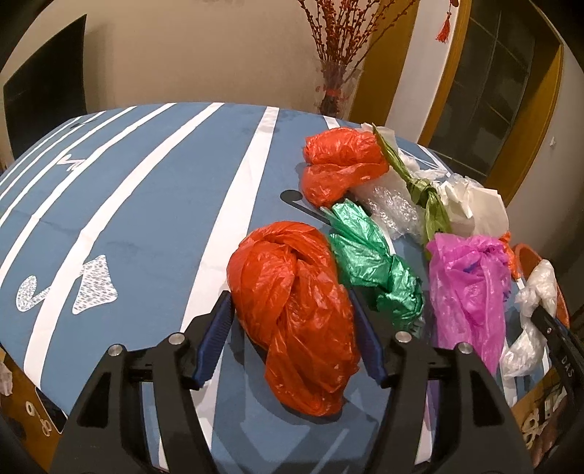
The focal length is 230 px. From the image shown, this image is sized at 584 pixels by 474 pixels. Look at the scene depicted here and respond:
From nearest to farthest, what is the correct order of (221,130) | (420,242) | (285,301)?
(285,301)
(420,242)
(221,130)

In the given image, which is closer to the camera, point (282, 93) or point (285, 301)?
point (285, 301)

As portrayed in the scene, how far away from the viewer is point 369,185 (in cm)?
21.5

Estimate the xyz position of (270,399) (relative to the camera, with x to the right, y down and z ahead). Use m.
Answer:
(-0.011, 0.086, 0.096)

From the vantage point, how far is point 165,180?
20.6 cm

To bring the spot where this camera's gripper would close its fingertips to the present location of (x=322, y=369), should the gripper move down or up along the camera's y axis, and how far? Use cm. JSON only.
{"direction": "down", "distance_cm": 2.1}

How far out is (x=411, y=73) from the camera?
64.3 centimetres

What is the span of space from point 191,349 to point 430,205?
21.7 centimetres

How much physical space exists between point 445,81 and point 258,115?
0.88 m

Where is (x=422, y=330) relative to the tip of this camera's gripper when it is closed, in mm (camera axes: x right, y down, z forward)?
(98, 35, 6)

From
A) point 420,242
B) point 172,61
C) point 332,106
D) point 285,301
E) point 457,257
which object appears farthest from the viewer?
point 172,61

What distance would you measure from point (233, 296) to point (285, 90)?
2.965ft

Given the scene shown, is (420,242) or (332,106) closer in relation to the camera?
(420,242)

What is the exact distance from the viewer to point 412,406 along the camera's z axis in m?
0.04

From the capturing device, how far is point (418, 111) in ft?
2.51

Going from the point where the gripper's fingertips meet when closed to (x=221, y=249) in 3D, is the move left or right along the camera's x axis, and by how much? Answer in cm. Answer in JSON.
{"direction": "left", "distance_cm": 5.1}

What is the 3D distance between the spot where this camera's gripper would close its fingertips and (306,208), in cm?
10.1

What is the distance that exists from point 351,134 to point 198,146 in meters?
0.20

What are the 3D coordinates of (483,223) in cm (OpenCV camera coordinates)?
(20.7, -1.5, 17.7)

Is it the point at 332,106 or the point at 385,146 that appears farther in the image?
the point at 332,106

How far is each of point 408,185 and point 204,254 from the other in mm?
197

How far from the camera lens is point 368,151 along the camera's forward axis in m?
0.19

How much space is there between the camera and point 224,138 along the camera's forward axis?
0.974 feet

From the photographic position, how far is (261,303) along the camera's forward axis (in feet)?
0.31

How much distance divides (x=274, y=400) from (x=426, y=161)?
0.50 meters

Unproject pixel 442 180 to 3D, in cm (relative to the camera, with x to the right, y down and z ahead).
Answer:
(29.3, -10.9, 35.2)

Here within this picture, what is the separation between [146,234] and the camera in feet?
0.51
